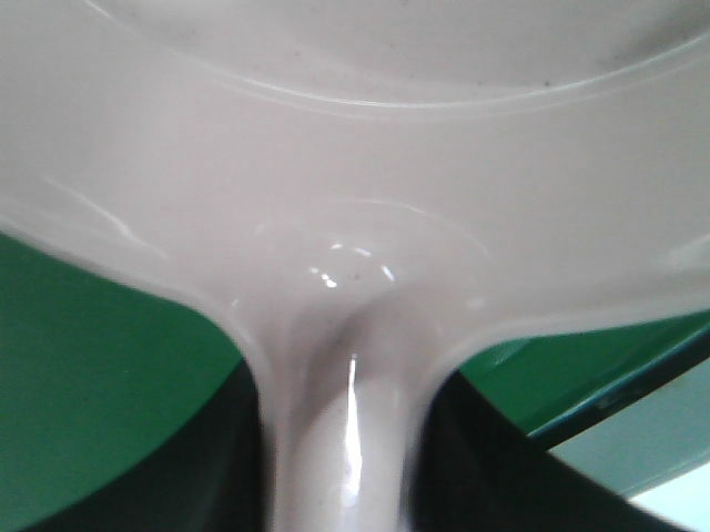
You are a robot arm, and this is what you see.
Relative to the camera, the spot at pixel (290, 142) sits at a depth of 12.4 cm.
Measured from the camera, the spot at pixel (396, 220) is 11.6 cm away.
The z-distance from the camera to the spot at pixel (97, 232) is 14.3 cm.
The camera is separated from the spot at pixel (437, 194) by 11.6 cm.
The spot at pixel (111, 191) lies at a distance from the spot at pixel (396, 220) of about 6.0 cm.
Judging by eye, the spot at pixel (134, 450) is 29.6 cm from the camera.
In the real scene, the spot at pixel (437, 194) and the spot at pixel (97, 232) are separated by 8.9 cm, point to point.
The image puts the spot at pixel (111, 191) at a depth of 11.5 cm.
